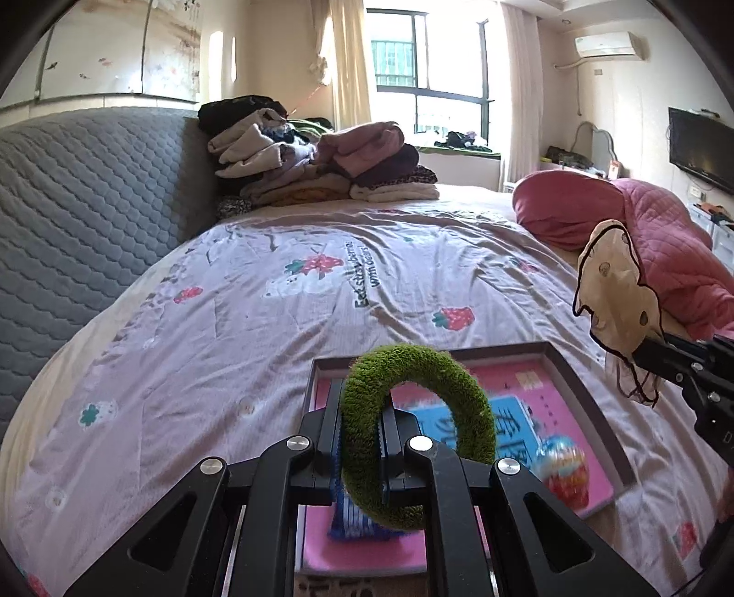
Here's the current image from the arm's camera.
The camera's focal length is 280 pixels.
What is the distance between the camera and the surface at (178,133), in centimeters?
80.0
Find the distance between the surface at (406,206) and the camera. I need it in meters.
0.987
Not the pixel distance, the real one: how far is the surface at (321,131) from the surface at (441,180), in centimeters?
147.6
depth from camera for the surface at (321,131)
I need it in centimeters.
153.0
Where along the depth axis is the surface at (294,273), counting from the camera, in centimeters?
53.6
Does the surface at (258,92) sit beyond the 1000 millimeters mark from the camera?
yes
